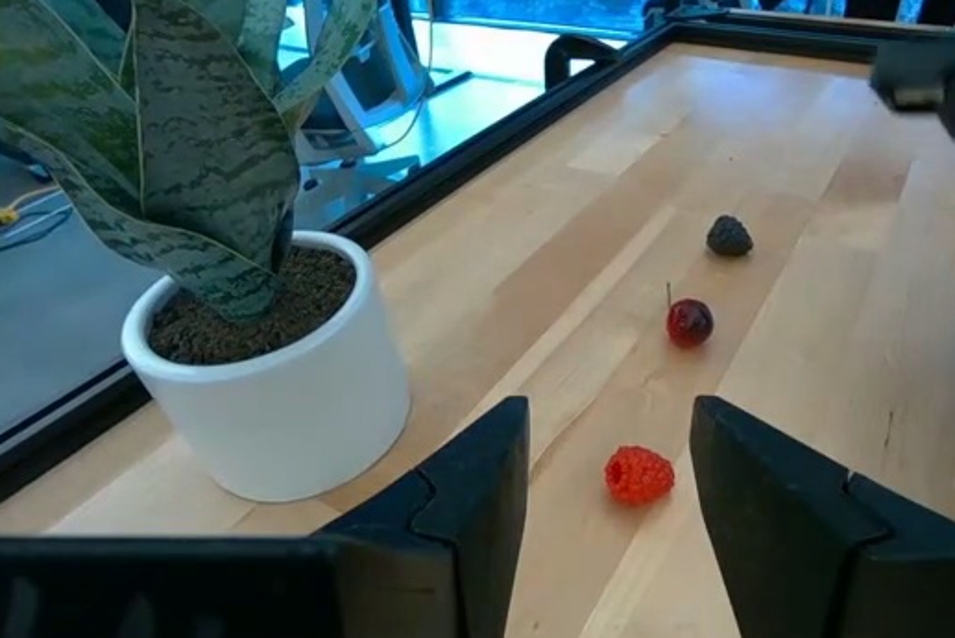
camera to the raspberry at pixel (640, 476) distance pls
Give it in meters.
About 0.229 m
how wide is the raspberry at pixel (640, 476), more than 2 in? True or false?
False
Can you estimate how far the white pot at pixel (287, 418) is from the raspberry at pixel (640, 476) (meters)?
About 0.133 m
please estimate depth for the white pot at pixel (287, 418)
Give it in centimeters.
About 21.7 cm
